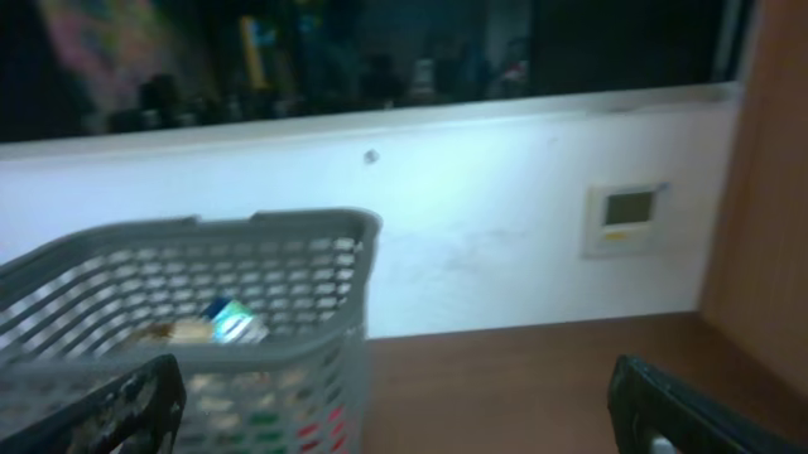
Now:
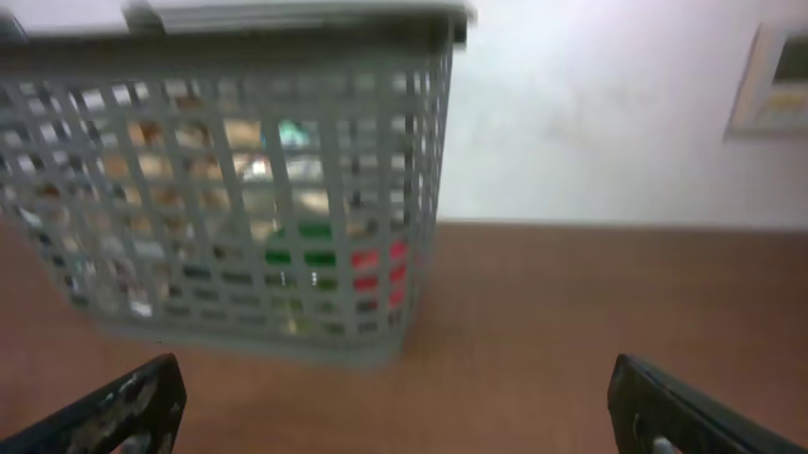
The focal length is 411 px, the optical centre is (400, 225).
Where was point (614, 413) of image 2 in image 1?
on the gripper
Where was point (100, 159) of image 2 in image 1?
hidden
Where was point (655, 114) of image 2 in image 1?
[530, 246]
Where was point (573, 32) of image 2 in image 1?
[460, 195]
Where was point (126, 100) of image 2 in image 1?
hidden
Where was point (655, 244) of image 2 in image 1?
[542, 346]
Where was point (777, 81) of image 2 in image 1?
[608, 222]
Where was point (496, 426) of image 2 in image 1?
out of view
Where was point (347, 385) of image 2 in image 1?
out of view
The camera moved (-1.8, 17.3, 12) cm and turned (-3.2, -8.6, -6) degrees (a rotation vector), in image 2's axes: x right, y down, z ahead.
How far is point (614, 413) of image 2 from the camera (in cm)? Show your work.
Match in image 1: it moves with the camera, so can't triangulate
Depth ≈ 8.6 cm
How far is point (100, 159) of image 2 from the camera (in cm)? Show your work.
Match in image 1: hidden, so can't triangulate
Depth ≈ 28.5 cm
